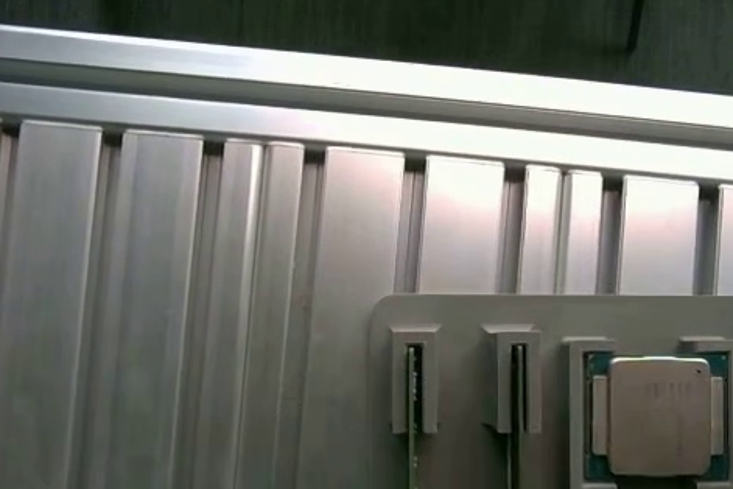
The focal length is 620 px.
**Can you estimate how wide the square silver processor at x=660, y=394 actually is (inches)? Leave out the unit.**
1.5

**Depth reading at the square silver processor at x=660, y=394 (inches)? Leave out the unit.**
8.7

